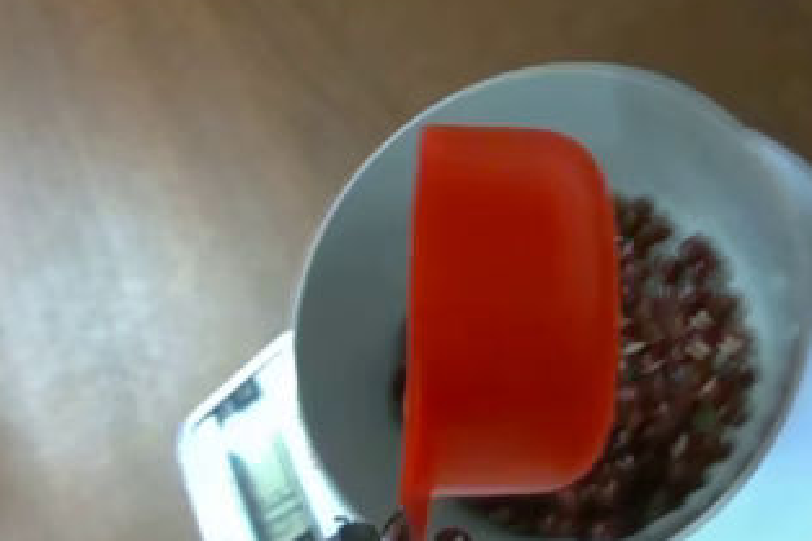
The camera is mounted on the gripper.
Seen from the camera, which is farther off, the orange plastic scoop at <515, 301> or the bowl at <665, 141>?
the bowl

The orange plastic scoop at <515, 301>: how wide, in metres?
Around 0.030 metres, I'd say.

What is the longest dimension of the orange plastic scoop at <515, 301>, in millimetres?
It comes to about 54 millimetres.

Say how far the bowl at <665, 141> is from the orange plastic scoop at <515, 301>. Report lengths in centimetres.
Somewhere around 10.4 centimetres.

